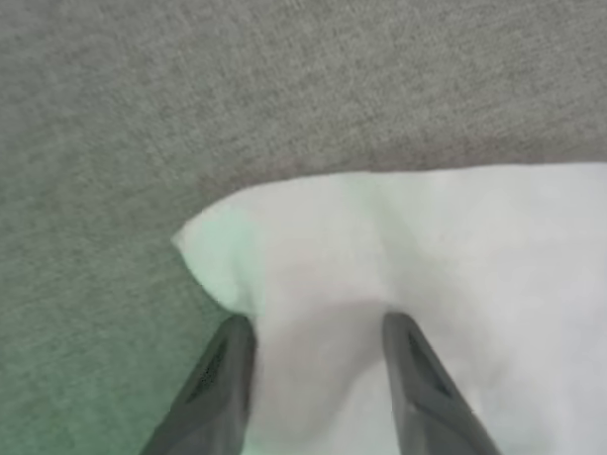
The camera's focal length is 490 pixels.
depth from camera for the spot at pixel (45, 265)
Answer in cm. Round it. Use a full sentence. Relative to the camera, the spot at pixel (45, 265) sits at a depth of 11 cm.
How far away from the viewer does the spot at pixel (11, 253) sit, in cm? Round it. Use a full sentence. The camera sees the spot at pixel (11, 253) at a depth of 11 cm.
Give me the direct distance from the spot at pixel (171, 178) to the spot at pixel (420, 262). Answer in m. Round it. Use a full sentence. The distance from the spot at pixel (171, 178) to the spot at pixel (420, 262) is 0.06 m.
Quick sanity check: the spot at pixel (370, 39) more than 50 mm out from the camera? yep
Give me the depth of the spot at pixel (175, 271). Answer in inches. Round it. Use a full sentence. The distance from the camera to the spot at pixel (175, 271) is 4 in.
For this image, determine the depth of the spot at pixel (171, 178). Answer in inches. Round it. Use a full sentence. The range from the camera to the spot at pixel (171, 178) is 4 in.
